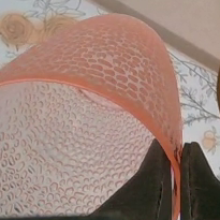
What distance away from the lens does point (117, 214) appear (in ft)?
0.275

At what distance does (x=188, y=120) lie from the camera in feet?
1.186

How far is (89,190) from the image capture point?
0.173 m

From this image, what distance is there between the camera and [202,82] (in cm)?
34.9

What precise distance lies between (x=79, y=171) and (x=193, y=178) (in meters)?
0.084

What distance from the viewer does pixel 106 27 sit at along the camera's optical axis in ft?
0.553

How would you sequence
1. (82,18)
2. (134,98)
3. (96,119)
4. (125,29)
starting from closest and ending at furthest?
(134,98)
(125,29)
(96,119)
(82,18)

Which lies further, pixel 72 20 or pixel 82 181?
pixel 72 20

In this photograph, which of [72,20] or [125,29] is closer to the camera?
[125,29]

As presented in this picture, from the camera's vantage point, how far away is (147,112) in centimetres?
12.1

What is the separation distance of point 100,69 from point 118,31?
42 mm

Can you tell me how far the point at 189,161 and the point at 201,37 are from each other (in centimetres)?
23.7

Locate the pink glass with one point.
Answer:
(53,123)

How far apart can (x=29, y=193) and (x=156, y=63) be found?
0.068 metres

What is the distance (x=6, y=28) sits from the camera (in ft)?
1.246

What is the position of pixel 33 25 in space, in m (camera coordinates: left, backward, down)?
(0.063, -0.373, -0.072)

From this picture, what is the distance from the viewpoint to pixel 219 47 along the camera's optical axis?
334mm

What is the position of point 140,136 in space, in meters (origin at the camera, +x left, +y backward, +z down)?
(-0.013, -0.182, 0.011)
